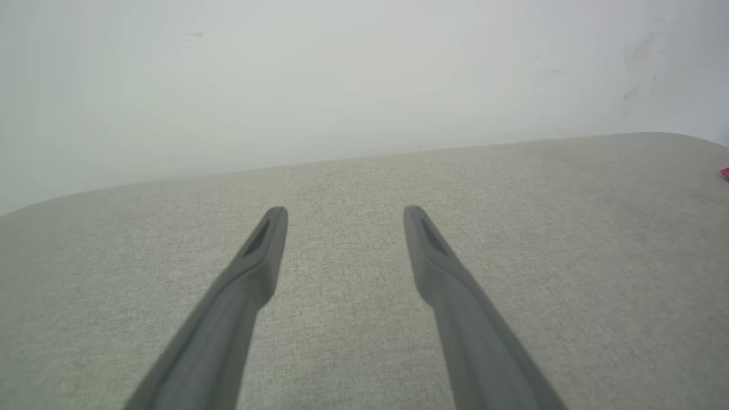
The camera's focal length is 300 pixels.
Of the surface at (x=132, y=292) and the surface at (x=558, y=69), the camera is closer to the surface at (x=132, y=292).
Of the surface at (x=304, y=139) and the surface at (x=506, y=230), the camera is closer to the surface at (x=506, y=230).
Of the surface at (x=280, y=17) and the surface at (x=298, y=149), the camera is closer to the surface at (x=280, y=17).
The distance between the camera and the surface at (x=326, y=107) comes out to 52.7 centimeters.
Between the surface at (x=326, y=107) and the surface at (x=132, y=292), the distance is 41.0 centimeters.
